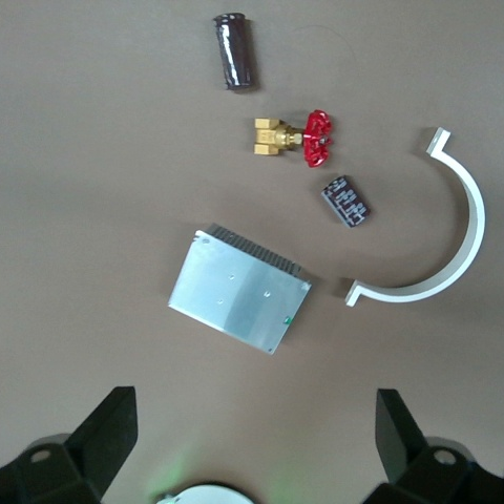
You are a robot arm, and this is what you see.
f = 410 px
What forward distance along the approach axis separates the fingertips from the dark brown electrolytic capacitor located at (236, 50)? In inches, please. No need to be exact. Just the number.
9

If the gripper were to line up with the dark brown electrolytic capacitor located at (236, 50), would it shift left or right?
left

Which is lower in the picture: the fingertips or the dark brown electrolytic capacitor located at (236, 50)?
the fingertips

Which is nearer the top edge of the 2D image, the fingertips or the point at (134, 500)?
the fingertips

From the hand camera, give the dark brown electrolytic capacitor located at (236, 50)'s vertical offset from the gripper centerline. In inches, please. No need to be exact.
up: 9

